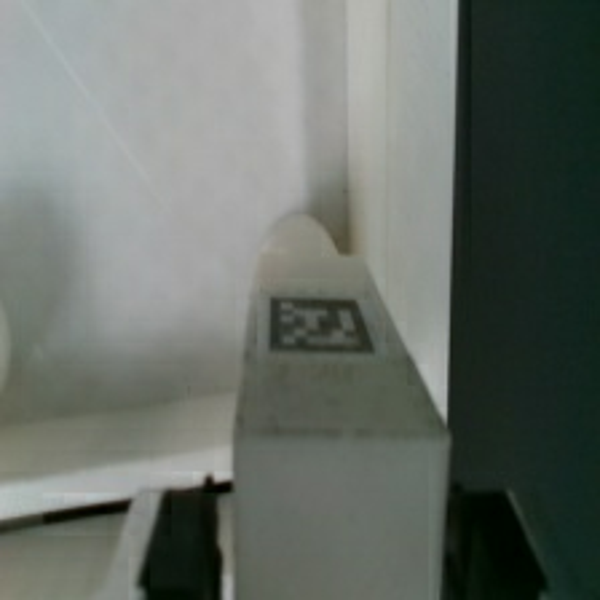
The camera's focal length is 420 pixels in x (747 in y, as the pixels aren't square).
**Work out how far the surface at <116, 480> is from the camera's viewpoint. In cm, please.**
12.8 centimeters.

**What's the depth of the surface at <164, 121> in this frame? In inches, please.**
5.5 inches.

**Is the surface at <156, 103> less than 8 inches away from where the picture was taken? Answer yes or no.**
Yes.

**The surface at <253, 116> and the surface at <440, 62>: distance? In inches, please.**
2.4 inches.

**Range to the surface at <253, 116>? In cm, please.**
14.2 centimeters.

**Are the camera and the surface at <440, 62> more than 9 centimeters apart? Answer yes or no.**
Yes.

